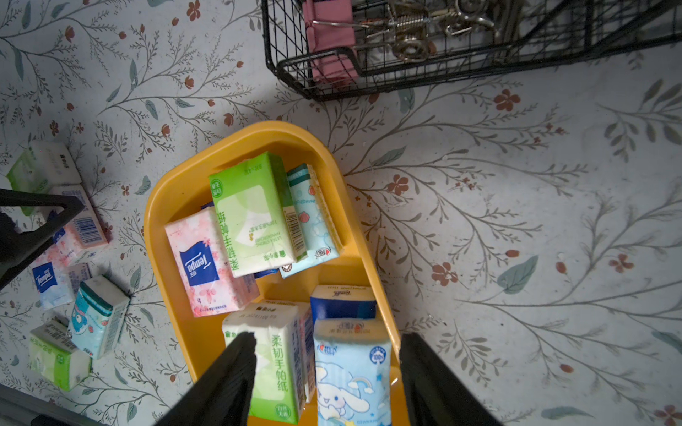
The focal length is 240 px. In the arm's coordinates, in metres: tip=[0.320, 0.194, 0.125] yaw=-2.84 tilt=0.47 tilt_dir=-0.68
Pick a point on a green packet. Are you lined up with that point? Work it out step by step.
Green packet: pixel (249, 188)
Where the gripper would land: (369, 258)
Gap right in the image: about -0.075 m
Gap up in the image: about 0.058 m
Image right, in the arm's axes = (cos(yaw), sin(yaw)) = (cos(-2.84), sin(-2.84)) = (-0.955, -0.297)
Image up, in the arm's axes = (-sin(yaw), cos(yaw)) = (0.297, -0.955)
Move = gap right * image right + gap up * image up = -0.075 * (-0.955, -0.297) + 0.058 * (0.297, -0.955) = (0.089, -0.033) m
New position = tip + move = (0.320, 0.194) + (0.089, -0.033) = (0.409, 0.161) m
Length of the move = sqrt(0.089^2 + (-0.033)^2) = 0.095 m
Lined up (within 0.02 m)? 0.095 >= 0.02, so no
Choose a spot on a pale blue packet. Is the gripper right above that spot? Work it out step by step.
Pale blue packet: pixel (351, 342)
Where the gripper would land: (369, 258)
Gap right in the image: about -0.003 m
Gap up in the image: about -0.038 m
Image right, in the arm's axes = (cos(yaw), sin(yaw)) = (cos(-2.84), sin(-2.84)) = (-0.955, -0.297)
Image up, in the arm's axes = (-sin(yaw), cos(yaw)) = (0.297, -0.955)
Move = gap right * image right + gap up * image up = -0.003 * (-0.955, -0.297) + (-0.038) * (0.297, -0.955) = (-0.008, 0.037) m
New position = tip + move = (0.320, 0.194) + (-0.008, 0.037) = (0.312, 0.231) m
Length of the move = sqrt((-0.008)^2 + 0.037^2) = 0.038 m
Lined up (within 0.02 m)? 0.038 >= 0.02, so no
